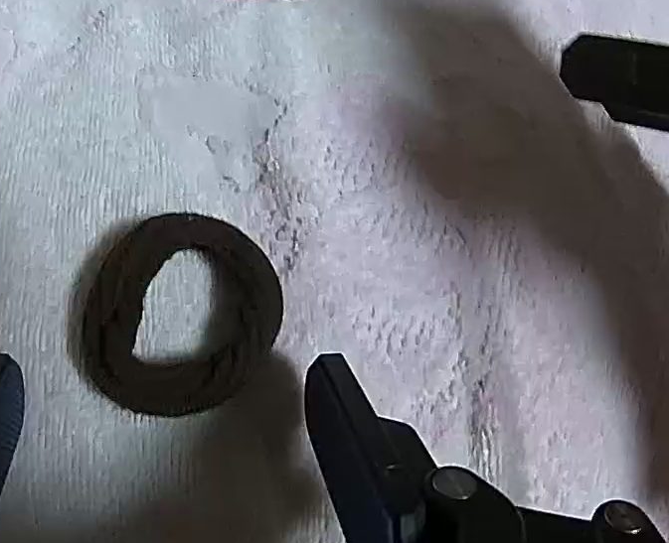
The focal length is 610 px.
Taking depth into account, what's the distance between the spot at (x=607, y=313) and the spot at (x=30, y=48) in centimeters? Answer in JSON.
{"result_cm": 19.6}
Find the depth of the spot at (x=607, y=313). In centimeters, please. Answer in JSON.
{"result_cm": 18.6}
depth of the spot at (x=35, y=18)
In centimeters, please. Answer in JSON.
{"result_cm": 15.4}
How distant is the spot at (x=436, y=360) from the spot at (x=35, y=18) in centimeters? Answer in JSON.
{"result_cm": 15.0}
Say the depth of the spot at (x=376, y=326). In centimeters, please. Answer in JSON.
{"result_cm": 15.2}
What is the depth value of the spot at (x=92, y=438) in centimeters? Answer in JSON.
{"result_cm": 11.6}
